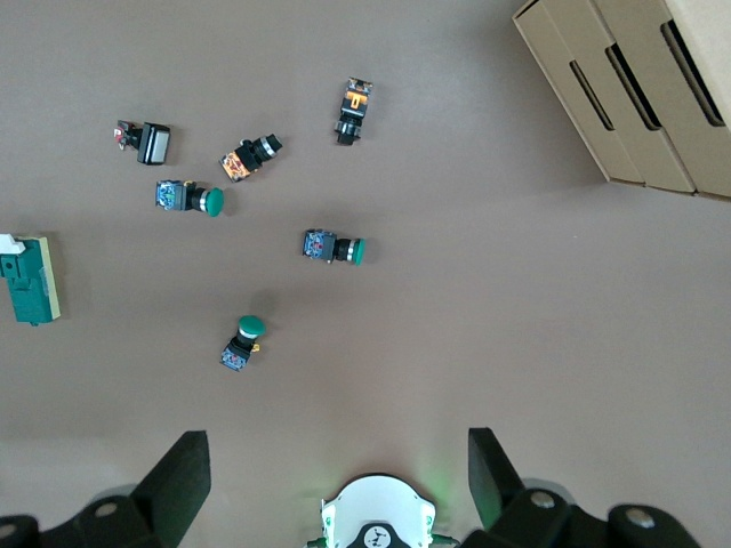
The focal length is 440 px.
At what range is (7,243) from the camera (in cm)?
56.4

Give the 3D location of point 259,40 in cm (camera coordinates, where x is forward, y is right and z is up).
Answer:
(53.3, -13.2, 28.6)

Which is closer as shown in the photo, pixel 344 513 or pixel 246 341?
pixel 246 341

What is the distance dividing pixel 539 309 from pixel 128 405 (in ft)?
2.119

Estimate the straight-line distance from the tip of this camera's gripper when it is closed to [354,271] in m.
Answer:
0.460

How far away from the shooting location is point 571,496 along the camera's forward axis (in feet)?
2.389

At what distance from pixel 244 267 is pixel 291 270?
66 millimetres

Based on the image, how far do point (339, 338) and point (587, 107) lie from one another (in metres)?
0.433

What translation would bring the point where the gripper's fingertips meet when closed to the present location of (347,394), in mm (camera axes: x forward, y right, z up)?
(515, -21, -122)

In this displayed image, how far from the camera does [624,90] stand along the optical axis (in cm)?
40.7

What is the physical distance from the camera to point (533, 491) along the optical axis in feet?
0.355

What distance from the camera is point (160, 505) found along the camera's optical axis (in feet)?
0.378

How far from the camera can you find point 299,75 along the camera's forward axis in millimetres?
544

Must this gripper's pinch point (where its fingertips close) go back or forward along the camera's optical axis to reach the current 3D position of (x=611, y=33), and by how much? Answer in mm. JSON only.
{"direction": "forward", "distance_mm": 209}

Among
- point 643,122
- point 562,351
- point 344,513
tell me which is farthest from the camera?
point 344,513

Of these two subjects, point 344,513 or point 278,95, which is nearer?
point 278,95

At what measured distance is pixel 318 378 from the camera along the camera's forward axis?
67.1 centimetres

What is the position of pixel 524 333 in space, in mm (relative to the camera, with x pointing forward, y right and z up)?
(643, 228, -85)

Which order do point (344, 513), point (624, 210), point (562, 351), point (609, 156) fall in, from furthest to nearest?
point (344, 513), point (562, 351), point (624, 210), point (609, 156)

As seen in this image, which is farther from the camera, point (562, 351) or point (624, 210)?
point (562, 351)

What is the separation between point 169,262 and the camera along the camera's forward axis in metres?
0.619

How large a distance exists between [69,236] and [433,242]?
506 mm

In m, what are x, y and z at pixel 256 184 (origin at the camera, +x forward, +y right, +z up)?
(0.584, -0.148, 0.121)

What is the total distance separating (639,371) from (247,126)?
25.99 inches

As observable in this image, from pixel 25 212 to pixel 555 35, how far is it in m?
0.701

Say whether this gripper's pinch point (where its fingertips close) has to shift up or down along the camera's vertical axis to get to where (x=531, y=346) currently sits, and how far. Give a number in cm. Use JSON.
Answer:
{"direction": "down", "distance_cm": 4.4}

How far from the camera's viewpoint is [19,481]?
2.432ft
